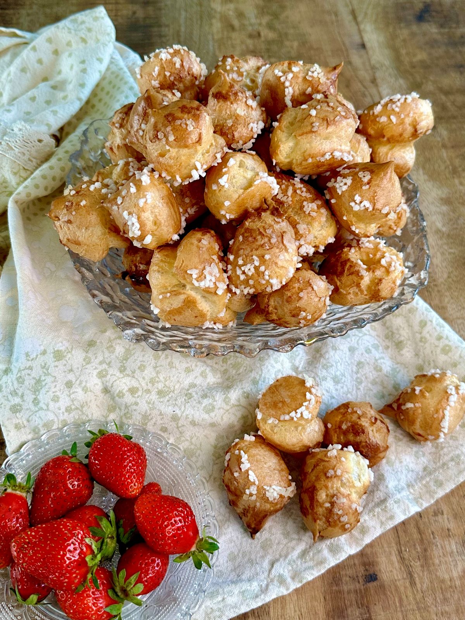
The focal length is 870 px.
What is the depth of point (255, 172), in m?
0.49
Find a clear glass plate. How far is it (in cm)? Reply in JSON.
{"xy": [242, 333], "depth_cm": 52.6}
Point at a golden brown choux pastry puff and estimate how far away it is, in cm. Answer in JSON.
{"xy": [191, 282], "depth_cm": 48.1}
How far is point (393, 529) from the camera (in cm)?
53.6
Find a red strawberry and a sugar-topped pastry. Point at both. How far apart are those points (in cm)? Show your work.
Red strawberry: at (57, 553), depth ≈ 45.9 cm
Sugar-topped pastry: at (256, 481), depth ≈ 50.4 cm
Gap across the image ≈ 11.0 cm
Depth gap = 50.4 − 45.9 = 4.5 cm
Total distance = √(gap across the image² + depth gap²) = √(11.0² + 4.5²) = 11.9 cm
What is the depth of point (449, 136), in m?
0.68
